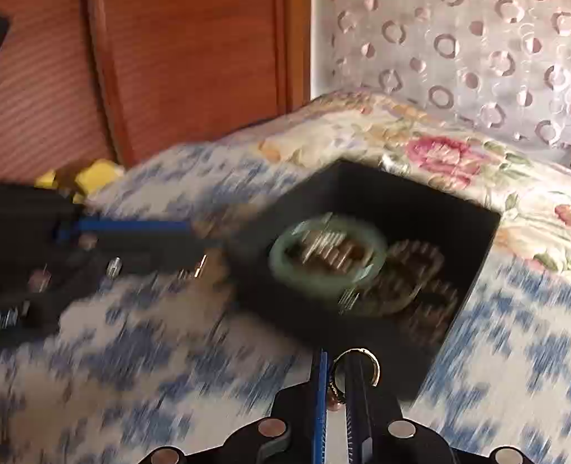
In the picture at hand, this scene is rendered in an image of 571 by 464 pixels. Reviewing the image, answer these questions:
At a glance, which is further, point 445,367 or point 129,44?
point 129,44

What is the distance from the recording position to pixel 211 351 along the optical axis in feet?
0.648

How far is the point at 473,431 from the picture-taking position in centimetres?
13.7

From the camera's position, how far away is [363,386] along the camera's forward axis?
0.090 m

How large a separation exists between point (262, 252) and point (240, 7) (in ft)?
3.601

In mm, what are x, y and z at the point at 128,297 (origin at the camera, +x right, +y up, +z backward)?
(-121, -46, -240)

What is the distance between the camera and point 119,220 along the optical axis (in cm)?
12.8

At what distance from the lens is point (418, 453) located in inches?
2.30

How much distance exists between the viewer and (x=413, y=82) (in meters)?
1.830

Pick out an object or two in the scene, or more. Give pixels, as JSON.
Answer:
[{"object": "gold ring", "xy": [355, 367]}]

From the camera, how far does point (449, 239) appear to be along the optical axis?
0.730 ft

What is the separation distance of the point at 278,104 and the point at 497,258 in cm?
123.2

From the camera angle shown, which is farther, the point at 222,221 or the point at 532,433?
the point at 222,221

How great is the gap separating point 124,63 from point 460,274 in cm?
92.2

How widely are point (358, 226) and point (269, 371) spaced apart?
0.111 meters

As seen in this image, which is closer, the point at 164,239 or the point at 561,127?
the point at 164,239

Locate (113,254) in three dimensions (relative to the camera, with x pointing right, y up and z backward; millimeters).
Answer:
(-62, -6, -113)

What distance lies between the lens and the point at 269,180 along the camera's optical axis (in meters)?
0.351
